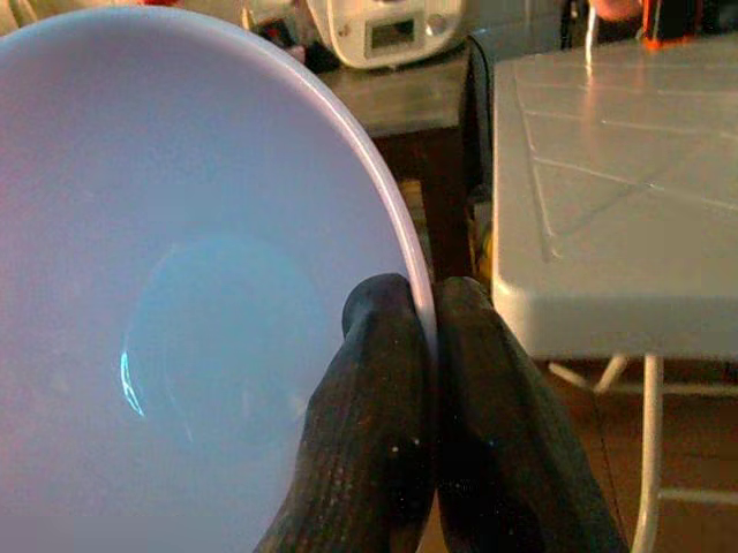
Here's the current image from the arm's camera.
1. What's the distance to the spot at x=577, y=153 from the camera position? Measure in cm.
40.1
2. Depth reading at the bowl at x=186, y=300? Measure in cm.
13.7
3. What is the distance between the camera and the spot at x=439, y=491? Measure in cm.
7.2
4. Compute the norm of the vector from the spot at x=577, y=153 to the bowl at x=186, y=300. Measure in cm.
36.9
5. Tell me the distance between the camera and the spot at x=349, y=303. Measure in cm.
8.7
